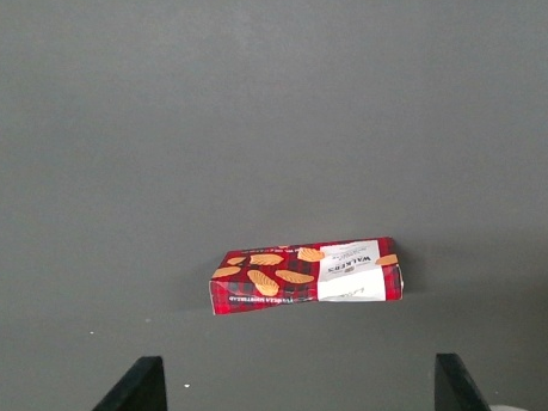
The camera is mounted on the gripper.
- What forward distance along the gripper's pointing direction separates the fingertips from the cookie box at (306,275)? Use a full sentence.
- Ignoring sideways offset, the cookie box at (306,275) is ahead of the fingertips along the tool axis by 34.0 cm.
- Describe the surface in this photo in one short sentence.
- It is a plain, smooth grey surface with a few tiny white specks.
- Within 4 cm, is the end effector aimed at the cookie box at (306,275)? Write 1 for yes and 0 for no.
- 0
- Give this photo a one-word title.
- Shortbread
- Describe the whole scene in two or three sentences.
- A red tartan Walkers box with pictures of golden biscuits and a white label lies on a plain grey surface. The lettering on the box appears upside down. Two dark gripper fingers poke in at the bottom edge of the view, and a few small white specks are scattered nearby.
